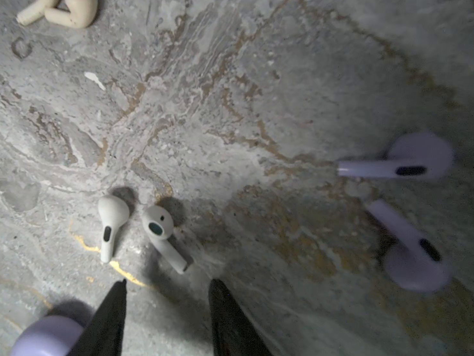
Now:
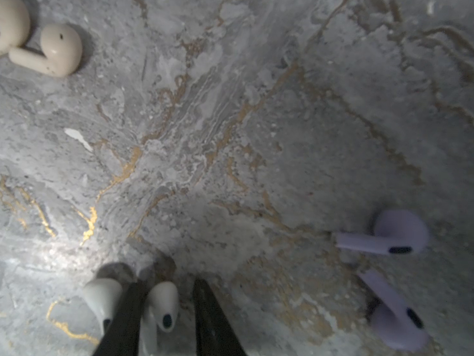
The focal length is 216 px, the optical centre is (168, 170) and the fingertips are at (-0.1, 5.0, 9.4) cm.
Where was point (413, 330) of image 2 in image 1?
[429, 264]
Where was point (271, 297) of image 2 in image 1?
[266, 227]
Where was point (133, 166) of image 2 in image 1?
[137, 101]
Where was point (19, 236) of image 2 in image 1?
[50, 162]
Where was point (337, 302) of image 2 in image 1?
[342, 239]
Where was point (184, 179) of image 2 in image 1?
[181, 111]
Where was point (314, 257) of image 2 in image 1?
[315, 189]
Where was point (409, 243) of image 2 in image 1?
[422, 163]
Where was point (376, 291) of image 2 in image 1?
[385, 224]
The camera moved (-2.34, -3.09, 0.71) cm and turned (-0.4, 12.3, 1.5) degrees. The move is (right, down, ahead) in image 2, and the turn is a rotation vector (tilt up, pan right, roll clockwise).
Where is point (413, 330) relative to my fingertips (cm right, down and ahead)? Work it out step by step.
Match in image 1: (429, 264)
Lens distortion: small
Without the rotation = (429, 264) rotated by (0.4, -12.3, -1.5) degrees = (339, 240)
Disparity in y = 240 - 330 = -90 px
Pixels from centre = 240 - 170 = 70 px
Depth = (focal length · move down - pixels from centre · move ahead) / disparity = (216 · (-3.09) - 70 · 0.71) / (-90) = (-667.44 - 49.7) / (-90) = -717.14 / (-90) = 8.0 cm
Right of the camera ≈ 9.1 cm
Down from the camera ≈ 5.5 cm
Offset = (right, down, depth) - fingertips = (9.1, 5.5, 8.0) - (-0.1, 5.0, 9.4) = (9.2, 0.5, -1.4) cm
If I closed now, would that point be between the fingertips? no
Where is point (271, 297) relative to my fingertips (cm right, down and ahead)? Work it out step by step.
Match in image 1: (266, 227)
Lens distortion: small
Without the rotation = (266, 227) rotated by (0.4, -12.3, -1.5) degrees = (216, 220)
Disparity in y = 220 - 297 = -77 px
Pixels from centre = 220 - 170 = 50 px
Depth = (focal length · move down - pixels from centre · move ahead) / disparity = (216 · (-3.09) - 50 · 0.71) / (-77) = (-667.44 - 35.5) / (-77) = -702.94 / (-77) = 9.1 cm
Right of the camera ≈ 4.4 cm
Down from the camera ≈ 5.0 cm
Offset = (right, down, depth) - fingertips = (4.4, 5.0, 9.1) - (-0.1, 5.0, 9.4) = (4.5, 0.0, -0.3) cm
If I closed now, would that point be between the fingertips? maybe
